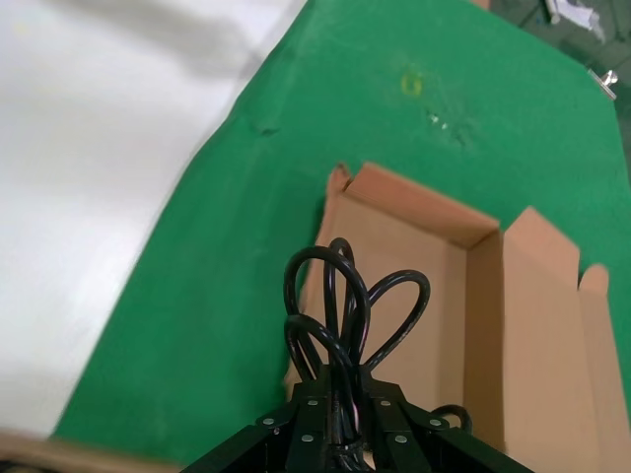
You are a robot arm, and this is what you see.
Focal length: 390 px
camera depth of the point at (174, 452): 11.3 in
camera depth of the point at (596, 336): 19.1 in
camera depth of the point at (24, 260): 12.1 in
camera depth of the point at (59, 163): 13.7 in
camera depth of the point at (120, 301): 12.5 in
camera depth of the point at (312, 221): 16.3 in
